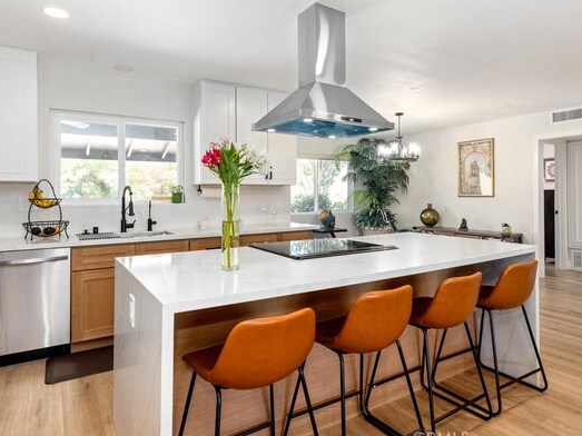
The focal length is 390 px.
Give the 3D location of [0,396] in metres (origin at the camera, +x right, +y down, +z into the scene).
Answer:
(-1.90, 1.17, 2.66)

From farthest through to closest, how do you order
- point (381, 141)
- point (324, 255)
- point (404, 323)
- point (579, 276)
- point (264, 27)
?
point (381, 141) → point (579, 276) → point (264, 27) → point (324, 255) → point (404, 323)

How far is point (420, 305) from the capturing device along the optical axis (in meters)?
2.35

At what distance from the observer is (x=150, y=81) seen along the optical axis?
4.23 metres

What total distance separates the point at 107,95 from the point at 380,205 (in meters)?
5.07

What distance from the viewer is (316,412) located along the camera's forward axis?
7.34 ft

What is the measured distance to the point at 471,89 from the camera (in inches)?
177

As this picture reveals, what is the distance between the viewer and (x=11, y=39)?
124 inches

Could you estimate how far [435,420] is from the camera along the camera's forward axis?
2.20 m

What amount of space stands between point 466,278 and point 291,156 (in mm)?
3100

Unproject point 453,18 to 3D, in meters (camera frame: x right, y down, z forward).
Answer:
(1.16, -1.43, 2.74)

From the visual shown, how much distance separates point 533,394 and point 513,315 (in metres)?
0.51

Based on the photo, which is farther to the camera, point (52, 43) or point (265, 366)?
point (52, 43)

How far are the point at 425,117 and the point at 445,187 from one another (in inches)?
64.5

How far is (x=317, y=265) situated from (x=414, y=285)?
924mm

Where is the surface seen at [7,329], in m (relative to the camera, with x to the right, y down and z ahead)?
(-2.14, 0.84, 3.06)

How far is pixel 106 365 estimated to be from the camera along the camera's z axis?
315 centimetres

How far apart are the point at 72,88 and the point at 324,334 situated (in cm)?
348

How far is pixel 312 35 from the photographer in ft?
8.52

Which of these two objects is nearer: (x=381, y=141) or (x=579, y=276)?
(x=579, y=276)

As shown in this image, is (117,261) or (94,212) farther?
(94,212)

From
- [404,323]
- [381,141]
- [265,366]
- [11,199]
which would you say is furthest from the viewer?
[381,141]

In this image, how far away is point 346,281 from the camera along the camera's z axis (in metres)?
1.78
